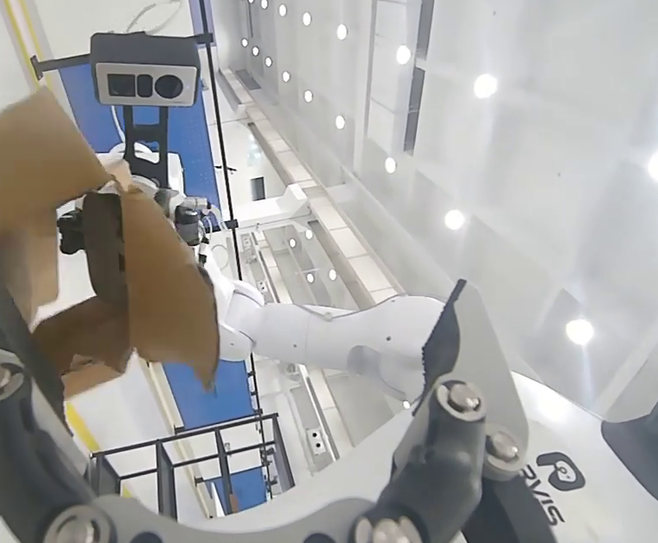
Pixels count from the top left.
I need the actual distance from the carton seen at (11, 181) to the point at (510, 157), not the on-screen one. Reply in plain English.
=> The distance is about 5.33 m.
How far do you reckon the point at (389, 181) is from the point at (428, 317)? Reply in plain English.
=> Around 6.11 m.
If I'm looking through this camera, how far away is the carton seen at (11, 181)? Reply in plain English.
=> The carton seen at (11, 181) sits about 0.10 m away.
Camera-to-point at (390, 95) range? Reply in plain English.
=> About 5.98 m from the camera.
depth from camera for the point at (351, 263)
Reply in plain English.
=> 6.47 m from the camera.
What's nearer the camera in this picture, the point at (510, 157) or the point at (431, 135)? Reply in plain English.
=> The point at (510, 157).
